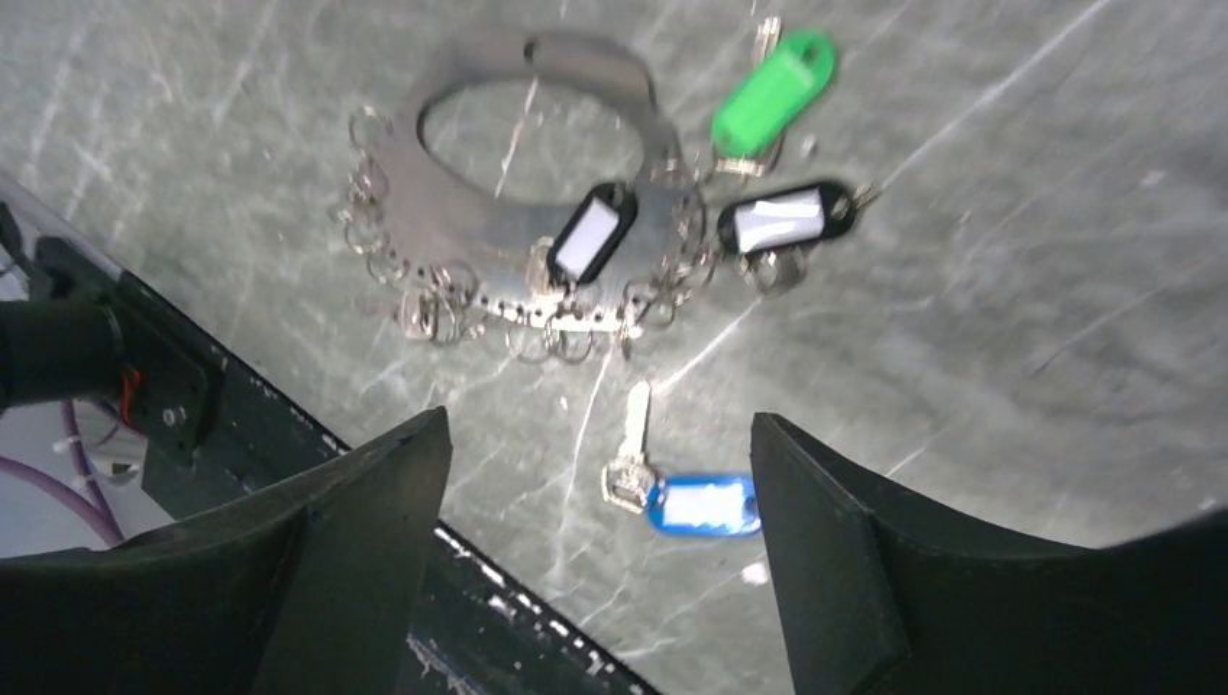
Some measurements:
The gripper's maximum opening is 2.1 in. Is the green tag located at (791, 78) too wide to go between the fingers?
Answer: No
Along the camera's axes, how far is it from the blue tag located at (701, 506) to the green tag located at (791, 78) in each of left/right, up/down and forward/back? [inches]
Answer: right 1.1, up 6.1, back 1.3
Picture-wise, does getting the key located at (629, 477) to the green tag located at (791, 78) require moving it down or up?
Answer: up
